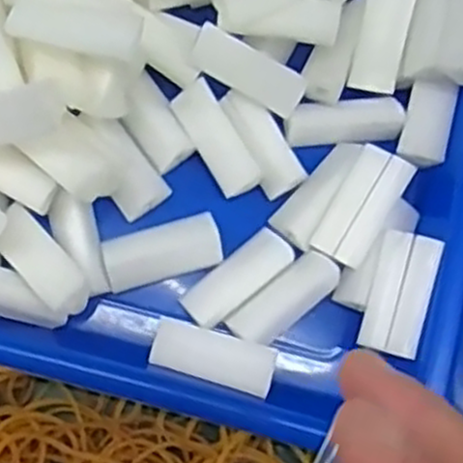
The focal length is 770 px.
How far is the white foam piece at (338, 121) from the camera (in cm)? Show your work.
Endpoints: (284, 126), (406, 117)
Real size ≈ 4.9 cm
Apparent size = √((406 − 284)² + (126 − 117)²) = 122 px
Distance = focal length × real size ÷ apparent size = 770 × 4.9 ÷ 122 = 30.9 cm
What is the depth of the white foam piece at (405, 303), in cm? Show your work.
Endpoints: (415, 235), (384, 353)
Real size ≈ 4.5 cm
Apparent size = √((415 − 384)² + (353 − 235)²) = 122 px
Distance = focal length × real size ÷ apparent size = 770 × 4.5 ÷ 122 = 28.4 cm
